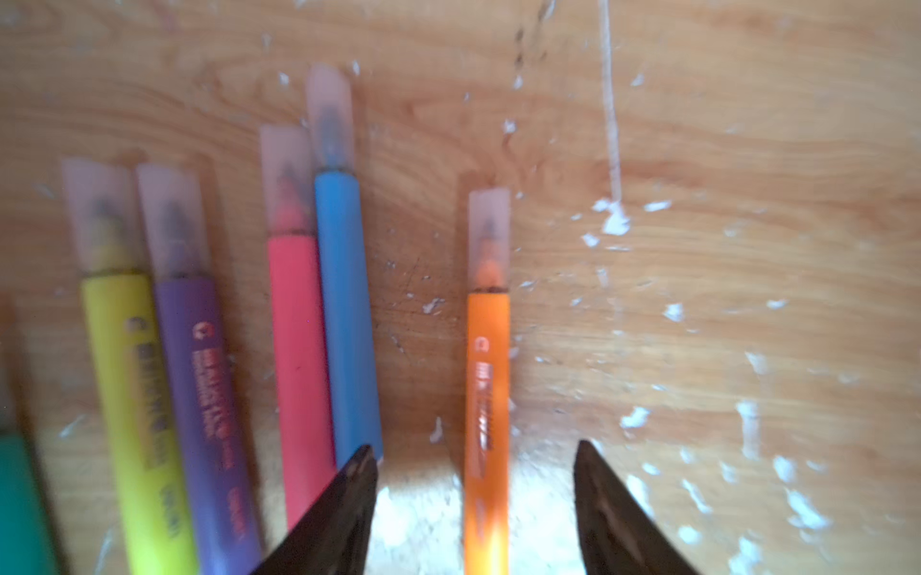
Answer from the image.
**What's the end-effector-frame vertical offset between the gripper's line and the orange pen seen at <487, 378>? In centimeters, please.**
up by 0.7 centimetres

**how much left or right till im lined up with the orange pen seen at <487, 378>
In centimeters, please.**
right by 0.8 centimetres

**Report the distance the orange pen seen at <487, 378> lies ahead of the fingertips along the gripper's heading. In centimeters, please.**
2.5 centimetres

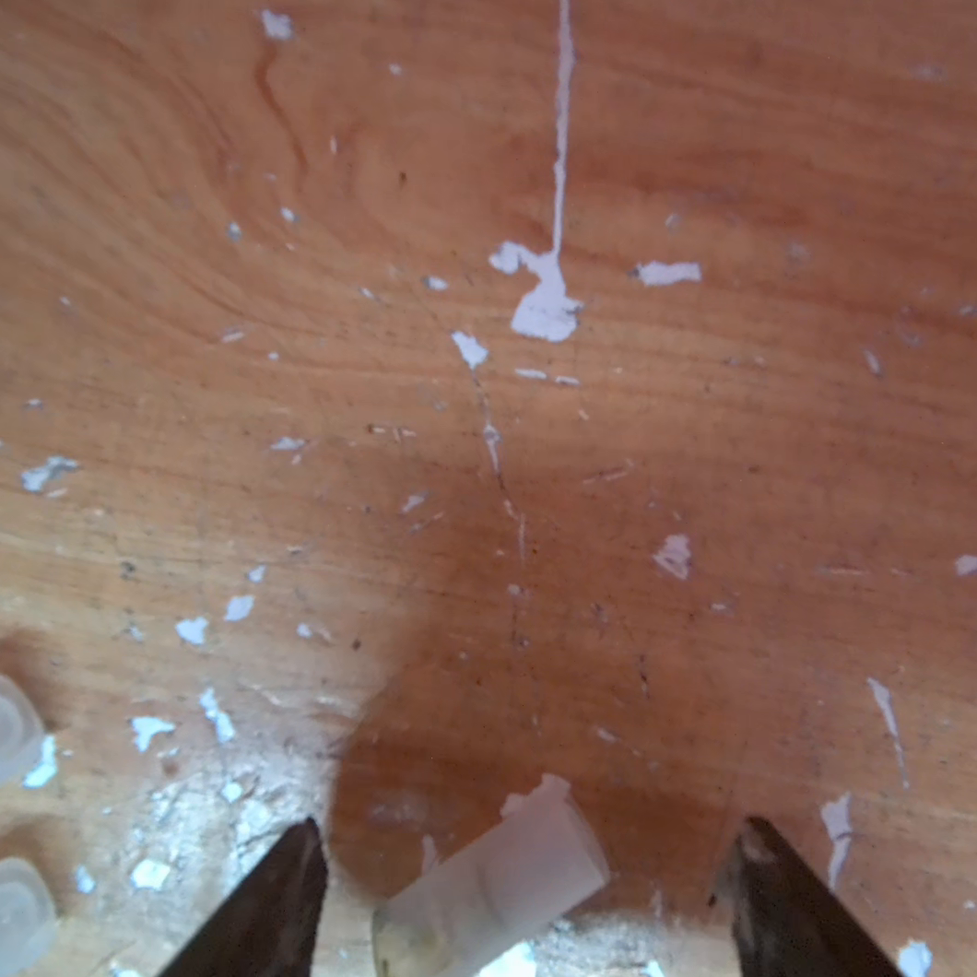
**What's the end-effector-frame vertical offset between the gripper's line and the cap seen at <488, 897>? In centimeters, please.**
down by 1.6 centimetres

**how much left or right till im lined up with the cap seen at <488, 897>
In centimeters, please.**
left by 0.6 centimetres

